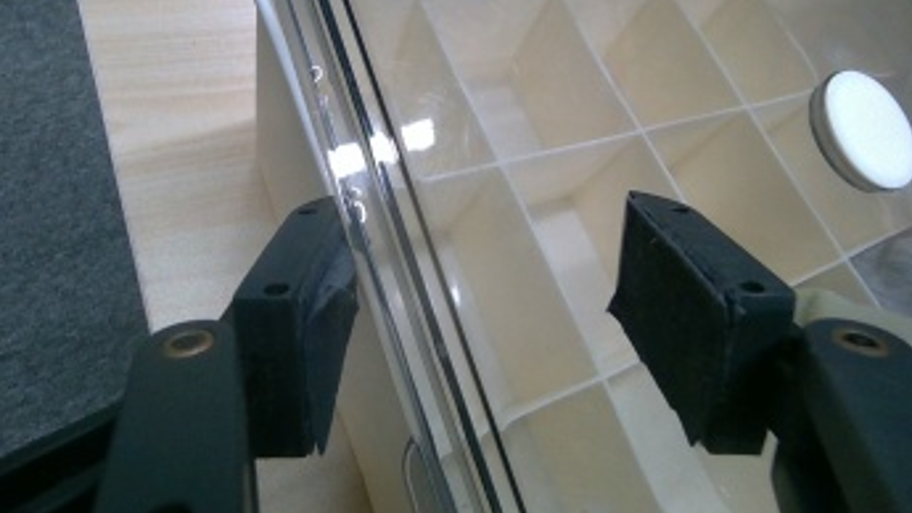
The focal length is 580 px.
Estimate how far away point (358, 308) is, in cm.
9.2
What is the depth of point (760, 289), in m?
0.07
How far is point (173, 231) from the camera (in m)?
0.17
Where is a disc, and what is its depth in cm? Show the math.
Location: (865, 128)
Edges: (827, 80), (901, 190)
Span in pixels = sqrt((901 - 827)^2 + (190 - 80)^2) = 133 px
True span: about 3.6 cm
Depth = focal length * true span / span in pixels = 580 * 3.6 / 133 = 15.7 cm
